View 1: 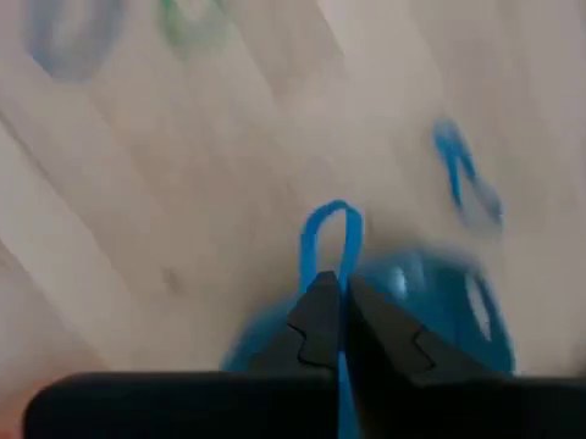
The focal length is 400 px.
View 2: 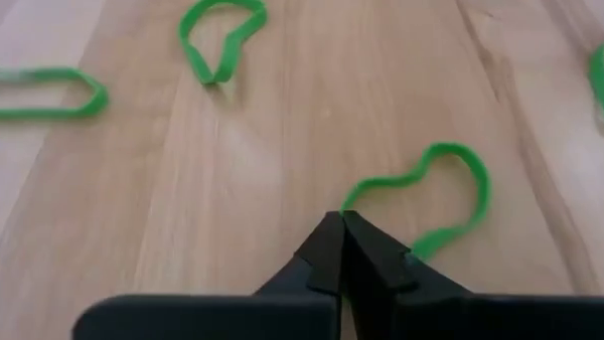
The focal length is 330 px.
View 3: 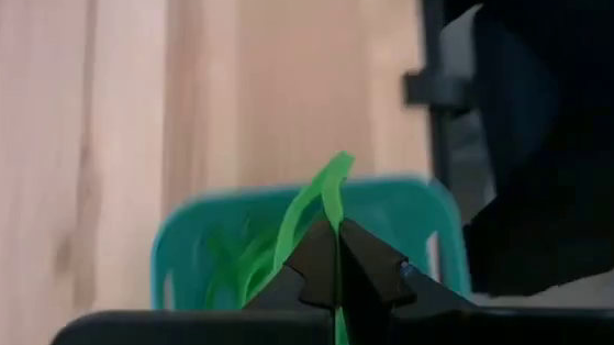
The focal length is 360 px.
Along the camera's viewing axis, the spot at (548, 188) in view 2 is 11.7 cm out.
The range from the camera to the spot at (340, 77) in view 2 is 14.7 cm.
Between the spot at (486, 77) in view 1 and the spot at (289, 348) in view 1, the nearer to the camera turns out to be the spot at (289, 348) in view 1.
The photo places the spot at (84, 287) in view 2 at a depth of 10.2 cm.
